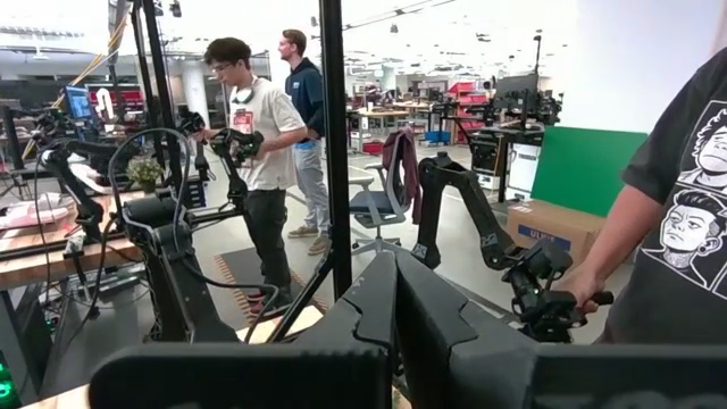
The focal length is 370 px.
What's the distance between the surface at (451, 247) and the surface at (703, 28) in feet?
=> Around 7.9 ft.
How long would a straight line from the surface at (264, 223) to the surface at (372, 44) be in feet?
=> approx 13.2 ft
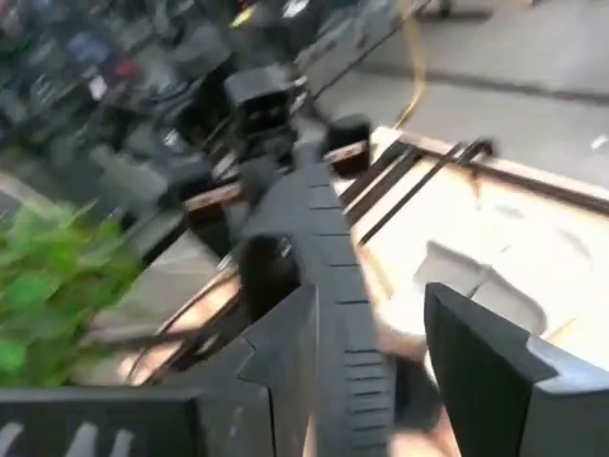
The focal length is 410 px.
What's the distance between the surface at (604, 28) and the surface at (580, 193) in feet?
=> Around 8.1 ft.
How long would a straight line from the surface at (261, 23) to the surface at (376, 203) be in feet?
=> approx 7.2 ft
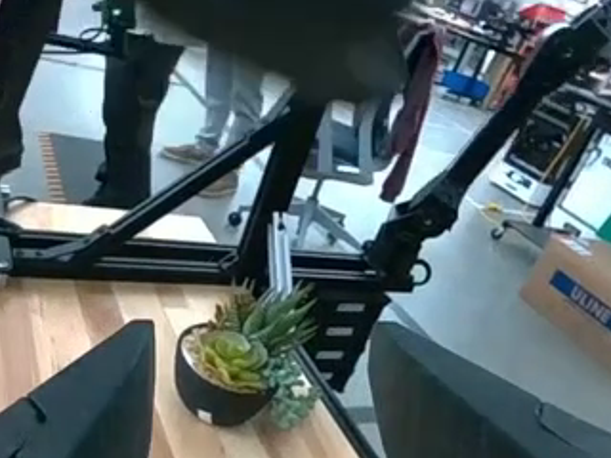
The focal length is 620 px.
What's the distance between the surface at (568, 205) and the surface at (176, 432) in feet?
=> Around 14.0 ft.
How long would a straight line from the surface at (514, 216) to the surface at (503, 350) be in feet?
=> approx 6.1 ft
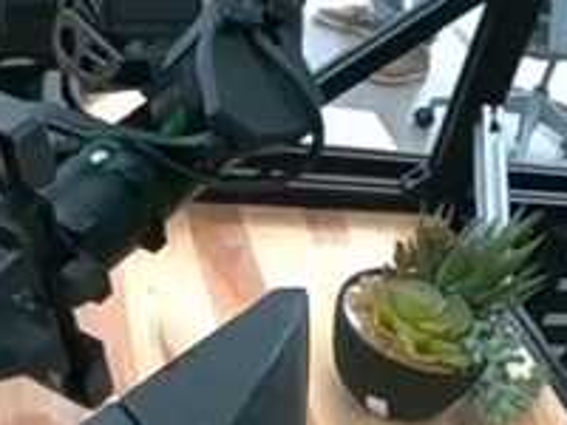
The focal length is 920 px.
What's the distance between the surface at (480, 120) and the surface at (126, 188) in feet?
=> Around 1.3 ft.
How long would a straight line from the surface at (177, 298) to the surface at (182, 94) be in feet?
=> approx 0.8 ft
